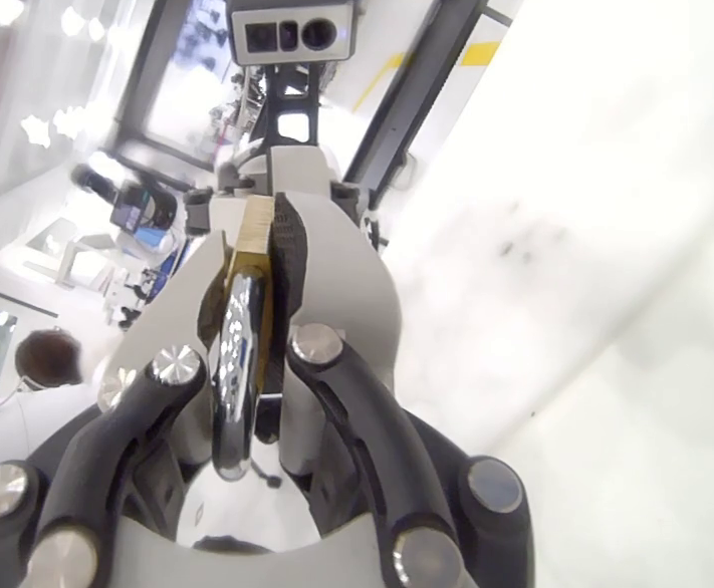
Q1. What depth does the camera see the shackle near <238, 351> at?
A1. 3.8 inches.

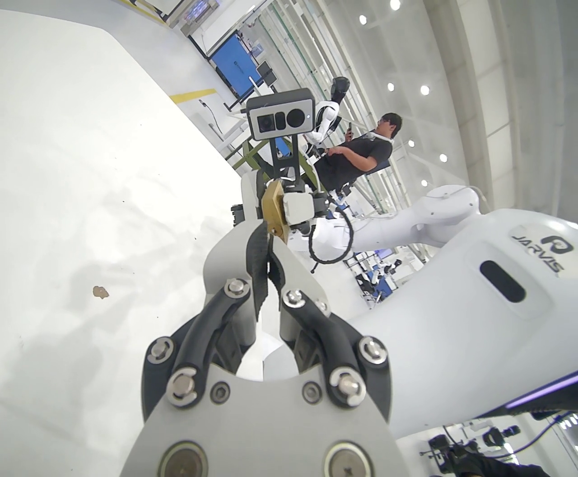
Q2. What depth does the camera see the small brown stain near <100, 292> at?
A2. 7.6 inches.

